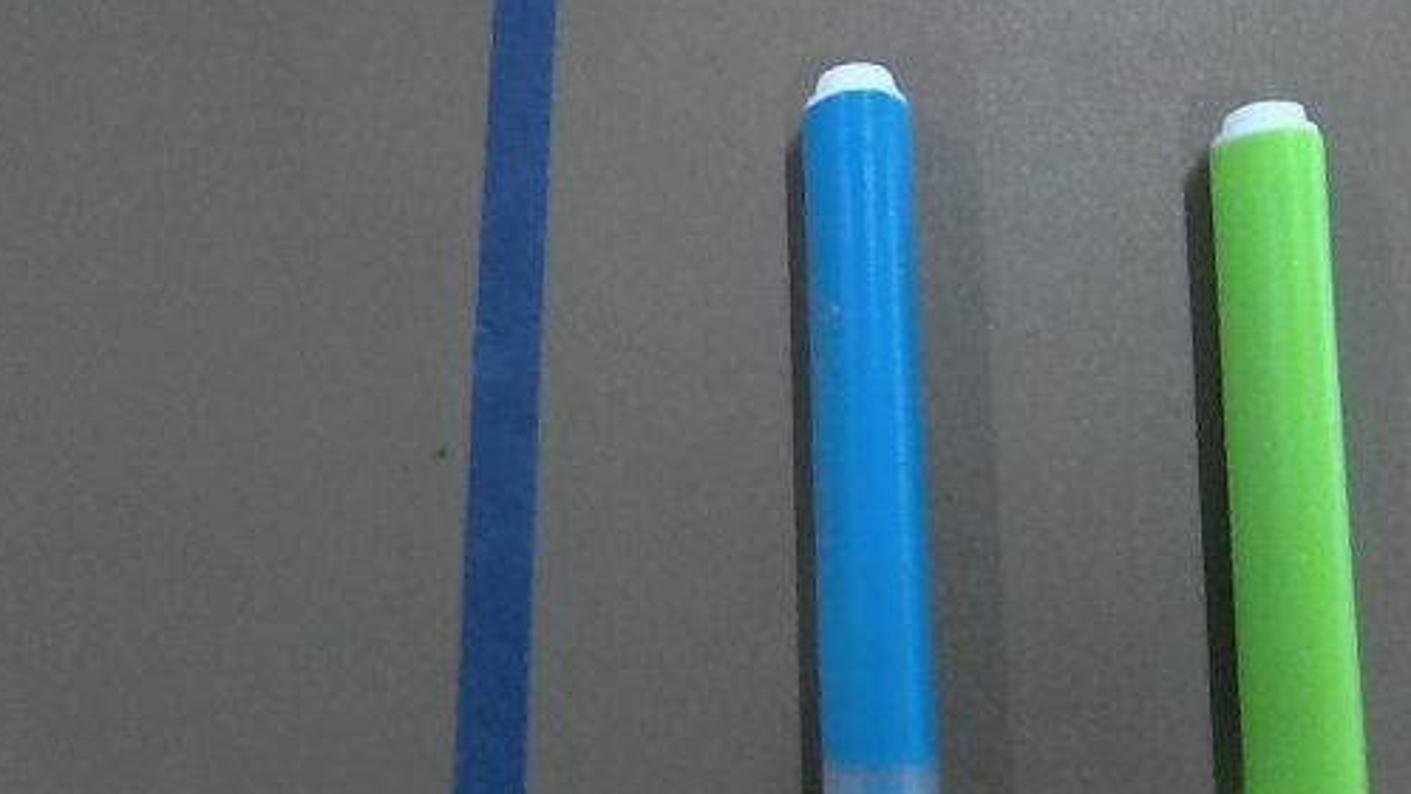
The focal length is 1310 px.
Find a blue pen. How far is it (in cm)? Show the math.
Location: (882, 781)
Endpoints: (817, 538), (925, 535)
Size in the image = sqrt((925 - 817)**2 + (538 - 535)**2) = 108 px
Real size ~ 1.4 cm
Distance = focal length * real size / size in the image = 1310 * 1.4 / 108 = 17.0 cm
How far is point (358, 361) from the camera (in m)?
0.20
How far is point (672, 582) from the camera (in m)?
0.19
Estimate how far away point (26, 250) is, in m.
0.20
